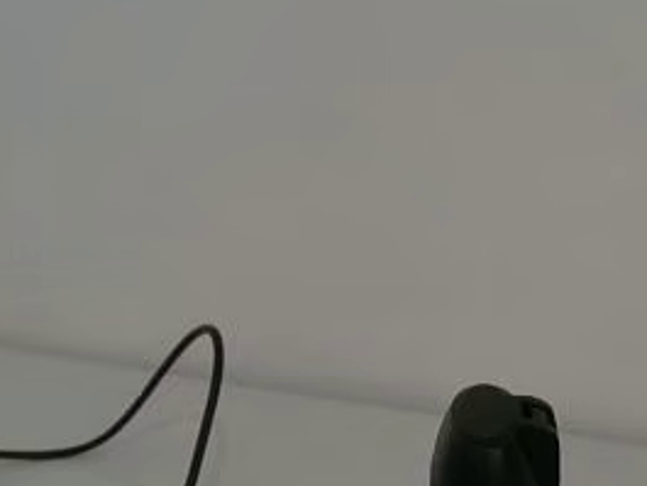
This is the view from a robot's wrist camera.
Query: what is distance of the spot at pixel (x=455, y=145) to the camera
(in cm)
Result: Estimated at 47.7 cm.
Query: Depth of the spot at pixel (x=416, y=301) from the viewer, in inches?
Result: 20.1 in or so.
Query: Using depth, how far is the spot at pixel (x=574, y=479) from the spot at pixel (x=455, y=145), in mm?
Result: roughly 173 mm
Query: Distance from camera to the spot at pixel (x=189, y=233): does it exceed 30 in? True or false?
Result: false
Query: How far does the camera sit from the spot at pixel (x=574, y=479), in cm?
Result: It's roughly 41.8 cm from the lens.
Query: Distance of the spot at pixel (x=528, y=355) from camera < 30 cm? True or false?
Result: false
